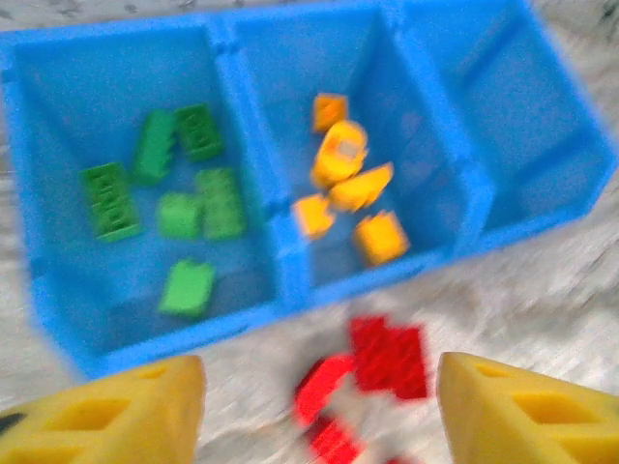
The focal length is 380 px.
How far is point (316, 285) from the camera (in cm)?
35.2
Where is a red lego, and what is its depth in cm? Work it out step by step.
Location: (323, 379)
Opposite edges: (296, 416), (343, 354)
Size in pixels = √((343 − 296)² + (416 − 354)²) = 78 px
Physical size ≈ 5.9 cm
Depth = focal length × physical size / size in pixels = 380 × 5.9 / 78 = 28.7 cm
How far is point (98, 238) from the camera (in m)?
0.314
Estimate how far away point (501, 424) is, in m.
0.063
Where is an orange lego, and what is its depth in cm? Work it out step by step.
Location: (381, 239)
Opposite edges: (360, 248), (401, 227)
Size in pixels = √((401 − 360)² + (248 − 227)²) = 46 px
Physical size ≈ 4.3 cm
Depth = focal length × physical size / size in pixels = 380 × 4.3 / 46 = 35.5 cm
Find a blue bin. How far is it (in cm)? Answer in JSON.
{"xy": [462, 97], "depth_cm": 45.8}
